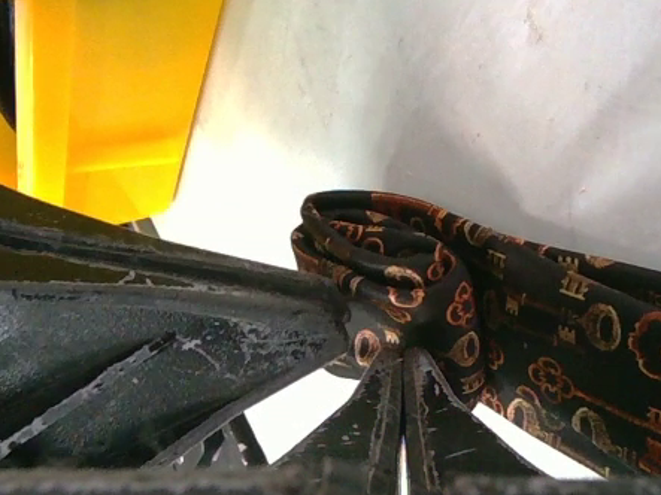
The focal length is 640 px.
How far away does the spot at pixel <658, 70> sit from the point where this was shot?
Estimated at 10.5 centimetres.

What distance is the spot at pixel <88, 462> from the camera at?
I'd say 14.1 centimetres.

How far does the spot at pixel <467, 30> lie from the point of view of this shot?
13.7 centimetres or so.

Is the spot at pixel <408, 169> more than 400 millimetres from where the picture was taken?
no

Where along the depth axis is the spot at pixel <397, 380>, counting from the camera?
Roughly 11.9 centimetres.

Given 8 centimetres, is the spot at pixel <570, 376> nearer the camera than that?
no

